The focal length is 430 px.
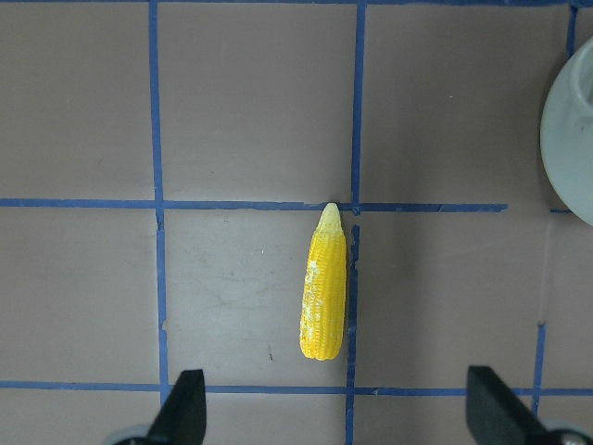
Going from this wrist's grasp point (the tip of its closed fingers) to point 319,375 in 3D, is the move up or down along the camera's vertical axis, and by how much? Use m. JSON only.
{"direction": "down", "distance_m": 0.138}

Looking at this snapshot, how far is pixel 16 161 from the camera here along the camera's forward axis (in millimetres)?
512

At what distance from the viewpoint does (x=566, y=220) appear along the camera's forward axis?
0.519 m

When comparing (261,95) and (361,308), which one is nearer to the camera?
(261,95)

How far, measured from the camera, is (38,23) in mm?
489

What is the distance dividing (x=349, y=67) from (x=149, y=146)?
9.94 inches

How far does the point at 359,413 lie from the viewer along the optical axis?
55.8 centimetres

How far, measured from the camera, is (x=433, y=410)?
1.826ft

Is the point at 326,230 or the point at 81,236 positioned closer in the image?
the point at 326,230

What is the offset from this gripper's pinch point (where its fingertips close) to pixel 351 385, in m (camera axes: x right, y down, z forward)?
(0.054, 0.152, 0.392)

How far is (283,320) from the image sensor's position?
1.773 feet

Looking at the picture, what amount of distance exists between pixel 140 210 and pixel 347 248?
25.7 cm

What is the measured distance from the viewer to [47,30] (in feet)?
1.607

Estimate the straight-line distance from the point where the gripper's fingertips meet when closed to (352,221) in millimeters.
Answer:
370

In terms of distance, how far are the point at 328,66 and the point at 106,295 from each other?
0.389 meters

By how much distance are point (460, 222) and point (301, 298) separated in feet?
0.706

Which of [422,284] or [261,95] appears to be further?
[422,284]

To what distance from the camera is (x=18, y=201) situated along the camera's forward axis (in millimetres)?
519

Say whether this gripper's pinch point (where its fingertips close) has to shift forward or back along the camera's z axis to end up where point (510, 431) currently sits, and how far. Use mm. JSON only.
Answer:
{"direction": "back", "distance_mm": 47}

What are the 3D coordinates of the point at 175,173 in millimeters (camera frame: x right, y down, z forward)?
(-150, -57, 514)

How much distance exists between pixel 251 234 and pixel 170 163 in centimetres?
12.8

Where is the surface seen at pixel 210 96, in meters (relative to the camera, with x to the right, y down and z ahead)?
(-0.105, -0.146, 0.500)

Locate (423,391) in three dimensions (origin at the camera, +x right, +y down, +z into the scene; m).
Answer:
(0.159, 0.220, 0.553)

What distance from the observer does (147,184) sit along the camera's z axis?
516 mm

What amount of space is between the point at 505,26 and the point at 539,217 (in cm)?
22.7
